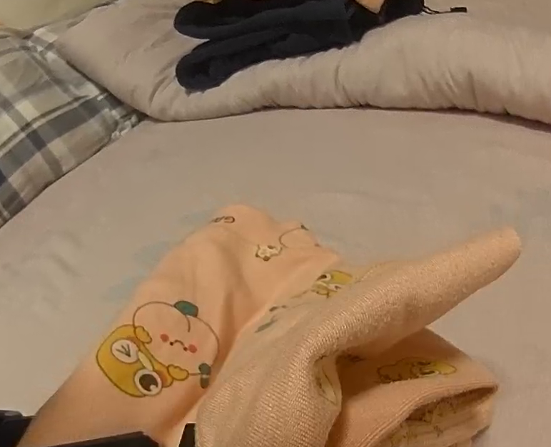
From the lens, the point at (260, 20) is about 18.2 inches away.
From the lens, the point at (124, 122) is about 23.7 inches away.
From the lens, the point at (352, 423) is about 3.4 inches away.
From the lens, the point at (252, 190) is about 14.1 inches away.
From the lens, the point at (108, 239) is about 14.1 inches away.
